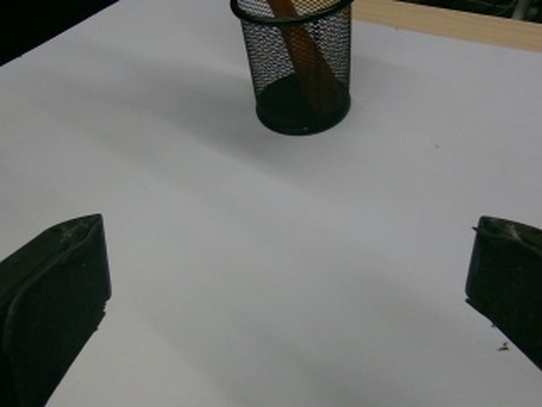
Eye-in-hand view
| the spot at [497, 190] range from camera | 0.246 m |
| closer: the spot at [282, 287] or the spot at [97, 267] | the spot at [97, 267] |
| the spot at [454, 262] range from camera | 0.219 m |
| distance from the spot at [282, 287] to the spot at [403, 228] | 0.087 m |
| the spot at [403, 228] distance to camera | 0.238 m |
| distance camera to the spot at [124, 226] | 0.266 m |
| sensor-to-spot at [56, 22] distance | 0.641 m |
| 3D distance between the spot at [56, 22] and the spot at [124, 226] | 0.579 m |
